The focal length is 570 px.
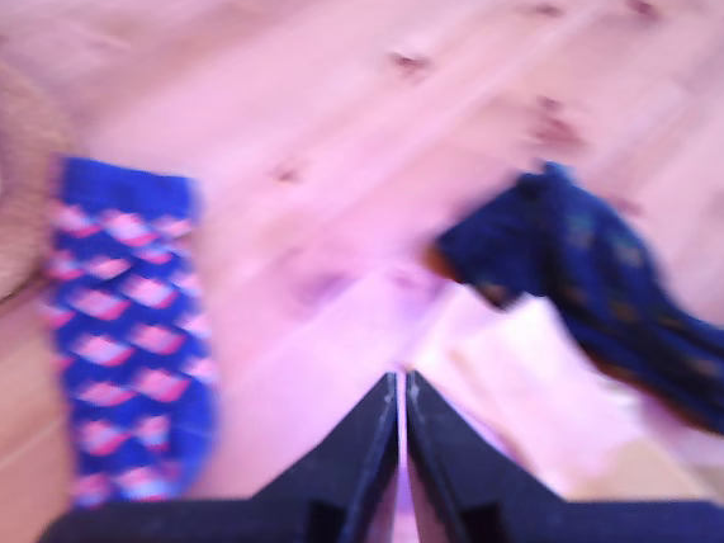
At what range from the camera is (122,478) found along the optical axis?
0.952 ft

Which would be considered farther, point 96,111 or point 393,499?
point 96,111

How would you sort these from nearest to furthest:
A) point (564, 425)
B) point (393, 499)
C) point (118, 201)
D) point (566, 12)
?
point (393, 499) → point (118, 201) → point (564, 425) → point (566, 12)

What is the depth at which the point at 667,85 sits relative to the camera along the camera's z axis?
52.5cm

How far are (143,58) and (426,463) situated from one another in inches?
16.03

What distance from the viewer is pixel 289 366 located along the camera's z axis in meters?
0.37

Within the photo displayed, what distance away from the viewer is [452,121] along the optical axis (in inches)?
18.06

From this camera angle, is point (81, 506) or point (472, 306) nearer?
point (81, 506)

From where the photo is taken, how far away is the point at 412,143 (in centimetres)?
44.3

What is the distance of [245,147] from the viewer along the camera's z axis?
0.41 meters

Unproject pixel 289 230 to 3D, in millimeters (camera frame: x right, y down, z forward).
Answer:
(-50, -29, 398)

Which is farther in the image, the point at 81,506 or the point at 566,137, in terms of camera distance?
the point at 566,137

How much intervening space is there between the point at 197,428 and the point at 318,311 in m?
0.10

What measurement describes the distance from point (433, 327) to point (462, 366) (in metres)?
0.03

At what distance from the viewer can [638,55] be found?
20.88 inches

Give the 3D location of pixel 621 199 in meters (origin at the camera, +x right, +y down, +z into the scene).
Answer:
(0.215, -0.059, 0.468)

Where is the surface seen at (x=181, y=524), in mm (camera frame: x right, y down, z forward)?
(-17, 24, 57)

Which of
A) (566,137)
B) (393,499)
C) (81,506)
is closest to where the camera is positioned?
(393,499)

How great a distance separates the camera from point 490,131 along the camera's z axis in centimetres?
46.3

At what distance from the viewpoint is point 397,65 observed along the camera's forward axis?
18.32 inches

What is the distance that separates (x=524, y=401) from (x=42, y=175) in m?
0.34

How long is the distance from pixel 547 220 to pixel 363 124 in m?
0.16

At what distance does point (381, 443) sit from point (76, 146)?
0.34m
